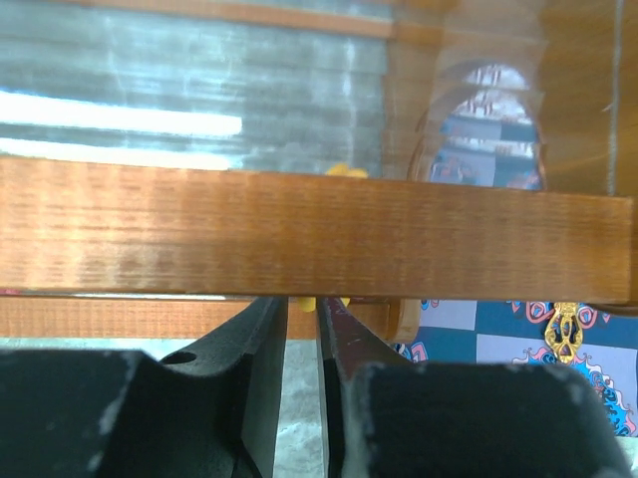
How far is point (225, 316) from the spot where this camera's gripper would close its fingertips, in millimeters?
60

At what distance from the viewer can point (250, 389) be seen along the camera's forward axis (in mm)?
65

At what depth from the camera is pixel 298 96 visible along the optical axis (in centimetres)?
20.5

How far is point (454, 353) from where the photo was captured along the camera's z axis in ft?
0.745

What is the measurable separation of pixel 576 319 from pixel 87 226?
0.274 m

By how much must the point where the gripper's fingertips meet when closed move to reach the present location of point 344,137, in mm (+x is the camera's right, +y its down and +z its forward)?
(20, -73, 60)

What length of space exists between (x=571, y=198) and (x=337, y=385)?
0.185ft

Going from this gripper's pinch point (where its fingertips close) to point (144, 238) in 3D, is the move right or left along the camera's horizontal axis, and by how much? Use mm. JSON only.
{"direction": "left", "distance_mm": 21}

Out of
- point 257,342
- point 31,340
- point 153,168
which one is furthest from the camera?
point 31,340

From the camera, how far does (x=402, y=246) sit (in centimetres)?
6.4

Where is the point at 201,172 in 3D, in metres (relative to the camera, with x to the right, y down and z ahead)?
(-0.018, -0.011, 0.061)

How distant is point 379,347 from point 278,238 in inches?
1.47

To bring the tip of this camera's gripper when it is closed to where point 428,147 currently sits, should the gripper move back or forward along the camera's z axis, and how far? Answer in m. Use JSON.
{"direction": "forward", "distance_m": 0.057}

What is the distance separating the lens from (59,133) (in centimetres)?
19.2

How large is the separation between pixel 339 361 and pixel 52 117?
20.0cm

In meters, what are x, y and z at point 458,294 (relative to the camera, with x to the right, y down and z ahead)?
(0.024, 0.009, 0.066)

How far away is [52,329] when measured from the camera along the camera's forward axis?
0.591ft

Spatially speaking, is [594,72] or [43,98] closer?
[594,72]

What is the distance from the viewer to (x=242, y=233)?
61mm

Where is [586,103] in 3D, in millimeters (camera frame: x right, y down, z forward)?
(56, -29, 80)

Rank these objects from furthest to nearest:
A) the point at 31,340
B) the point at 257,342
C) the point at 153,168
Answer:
the point at 31,340
the point at 257,342
the point at 153,168

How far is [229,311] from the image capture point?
190 millimetres

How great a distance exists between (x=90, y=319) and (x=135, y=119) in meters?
0.099

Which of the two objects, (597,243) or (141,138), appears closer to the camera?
(597,243)

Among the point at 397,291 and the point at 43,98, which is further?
the point at 43,98

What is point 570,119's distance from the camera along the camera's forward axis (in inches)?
3.27

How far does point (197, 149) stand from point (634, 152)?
17.9cm
